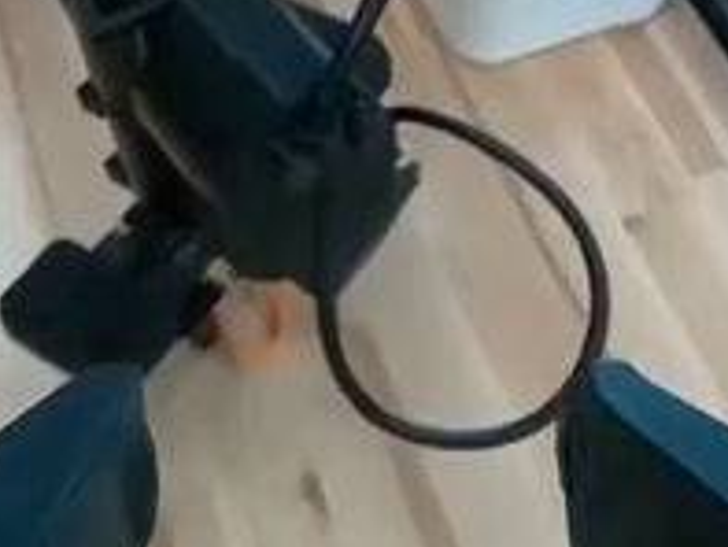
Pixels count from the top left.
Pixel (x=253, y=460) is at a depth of 50.6cm.
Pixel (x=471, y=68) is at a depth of 61.8cm.
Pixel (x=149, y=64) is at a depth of 35.5cm.
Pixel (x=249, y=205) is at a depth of 34.3cm.
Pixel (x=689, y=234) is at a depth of 57.5cm.
